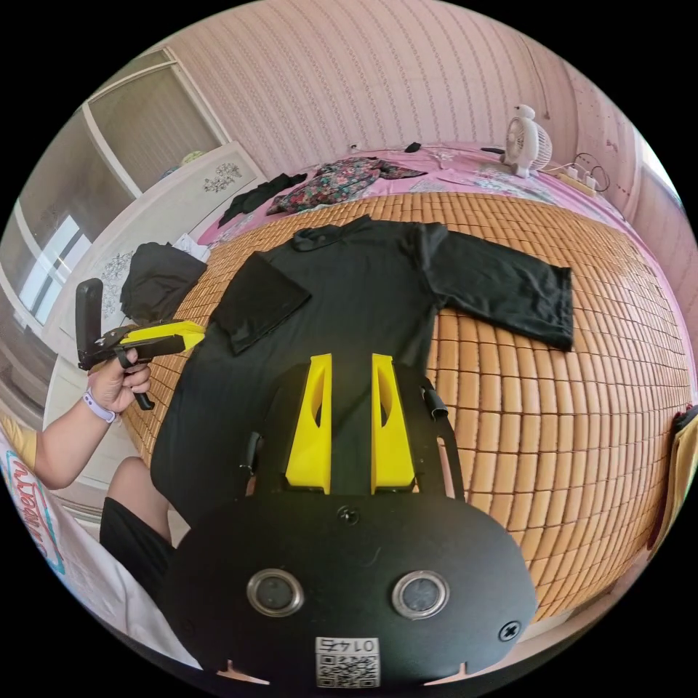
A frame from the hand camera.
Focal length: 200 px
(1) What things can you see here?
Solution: There are a black garment, a tan tiled mat, two grippers with yellow parts, a small white fan, some other dark and floral clothes, and part of a person.
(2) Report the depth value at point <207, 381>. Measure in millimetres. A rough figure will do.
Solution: 301 mm from the camera.
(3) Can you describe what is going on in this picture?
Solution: A black short-sleeved garment is spread out on a bed covered with a tan tiled mat, in a room with pink patterned walls. A person at the left holds a black and yellow gripper, and another gripper with yellow jaws is in the foreground. More clothes and a small white fan are further back.
